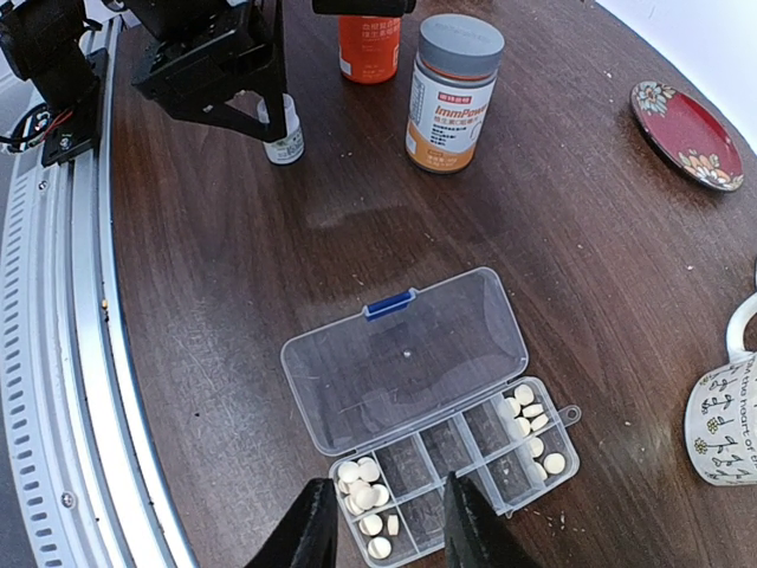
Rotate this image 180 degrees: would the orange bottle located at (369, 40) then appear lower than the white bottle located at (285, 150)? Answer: yes
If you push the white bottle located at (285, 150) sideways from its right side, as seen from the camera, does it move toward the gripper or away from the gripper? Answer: away from the gripper
